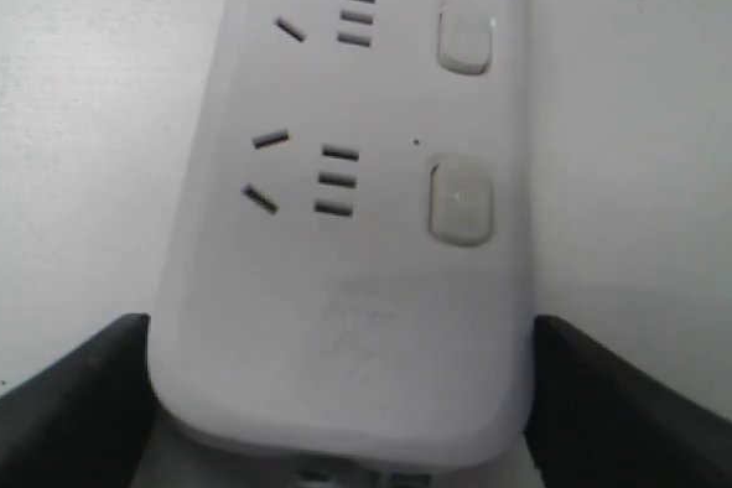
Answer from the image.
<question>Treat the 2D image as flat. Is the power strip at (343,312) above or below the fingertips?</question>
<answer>Above.</answer>
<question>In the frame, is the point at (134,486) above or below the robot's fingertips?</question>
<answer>Below.</answer>
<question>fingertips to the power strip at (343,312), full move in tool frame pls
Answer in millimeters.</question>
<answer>1 mm left, 24 mm up, 14 mm back.</answer>
